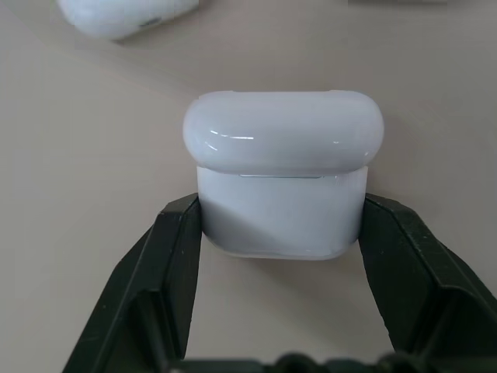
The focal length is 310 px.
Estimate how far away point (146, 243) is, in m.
0.069
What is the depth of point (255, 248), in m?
0.089
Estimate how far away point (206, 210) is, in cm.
8.9
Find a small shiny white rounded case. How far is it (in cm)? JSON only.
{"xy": [282, 157], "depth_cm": 7.3}
